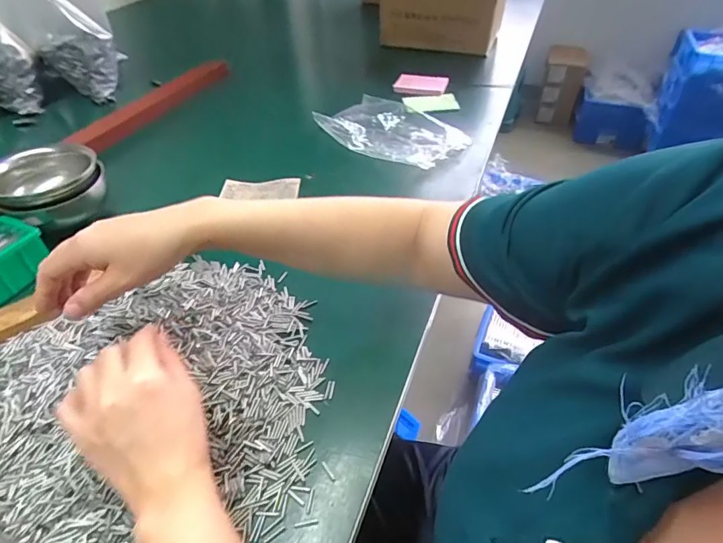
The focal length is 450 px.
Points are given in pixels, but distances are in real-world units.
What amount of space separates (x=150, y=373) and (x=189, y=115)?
784mm

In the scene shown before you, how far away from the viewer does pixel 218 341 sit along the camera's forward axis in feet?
1.40

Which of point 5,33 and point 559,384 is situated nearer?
point 559,384

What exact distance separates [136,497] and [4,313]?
297 mm

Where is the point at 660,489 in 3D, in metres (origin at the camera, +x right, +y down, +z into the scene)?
(0.110, 0.080, 0.166)

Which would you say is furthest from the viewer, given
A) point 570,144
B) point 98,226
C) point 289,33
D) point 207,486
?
point 570,144

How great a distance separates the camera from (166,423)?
11.32 inches

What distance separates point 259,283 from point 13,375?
236 millimetres

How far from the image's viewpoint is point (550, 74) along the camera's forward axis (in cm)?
239.9

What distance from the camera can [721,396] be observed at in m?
0.15

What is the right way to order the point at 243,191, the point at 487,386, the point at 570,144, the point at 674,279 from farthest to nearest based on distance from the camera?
the point at 570,144, the point at 487,386, the point at 243,191, the point at 674,279

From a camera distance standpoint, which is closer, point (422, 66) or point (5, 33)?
point (5, 33)

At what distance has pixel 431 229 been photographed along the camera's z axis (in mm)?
376

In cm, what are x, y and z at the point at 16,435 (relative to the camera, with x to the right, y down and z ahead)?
(-27.7, 13.2, 36.1)

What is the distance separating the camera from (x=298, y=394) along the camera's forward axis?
0.40 m

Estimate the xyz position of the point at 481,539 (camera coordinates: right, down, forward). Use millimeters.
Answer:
(67, 149, 251)

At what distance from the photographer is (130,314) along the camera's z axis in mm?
462

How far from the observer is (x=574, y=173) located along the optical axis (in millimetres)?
2441

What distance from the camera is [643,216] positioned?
20.7cm

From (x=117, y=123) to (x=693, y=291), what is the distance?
103.7 cm

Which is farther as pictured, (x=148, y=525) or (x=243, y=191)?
(x=243, y=191)

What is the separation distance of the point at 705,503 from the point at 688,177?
0.433ft

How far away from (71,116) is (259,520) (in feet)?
3.12
